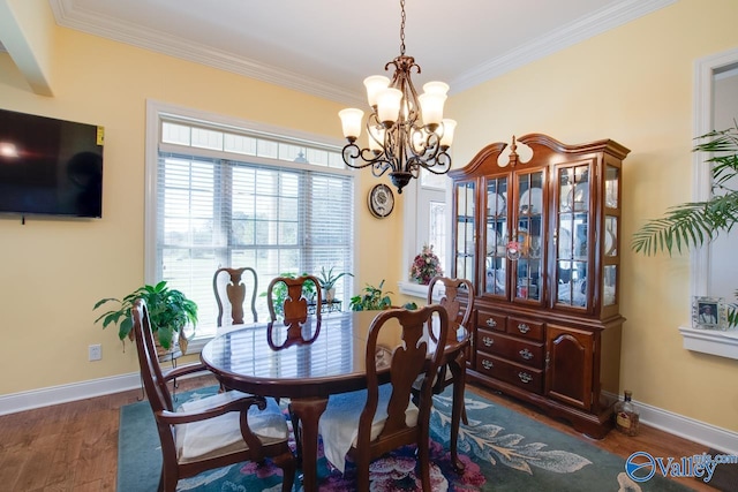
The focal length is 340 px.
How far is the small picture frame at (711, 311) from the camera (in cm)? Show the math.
Endpoints: (691, 313), (727, 313)
Actual size ≈ 23.5 cm
Apparent size = 727 - 691 = 36 px
Distance from the camera = focal length × actual size / apparent size = 340 × 23.5 / 36 = 221.9 cm
